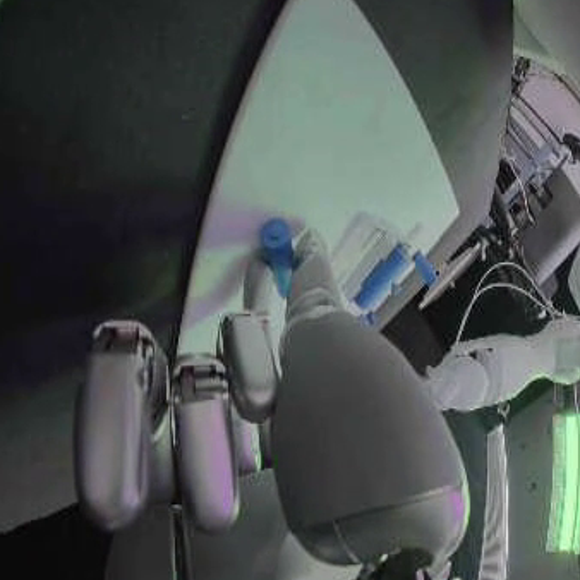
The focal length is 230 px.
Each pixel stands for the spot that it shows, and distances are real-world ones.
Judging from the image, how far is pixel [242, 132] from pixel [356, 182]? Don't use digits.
Seventy-eight millimetres
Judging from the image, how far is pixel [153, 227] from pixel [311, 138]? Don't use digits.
Seventy-one millimetres
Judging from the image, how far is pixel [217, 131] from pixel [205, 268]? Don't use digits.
Fifty-four millimetres
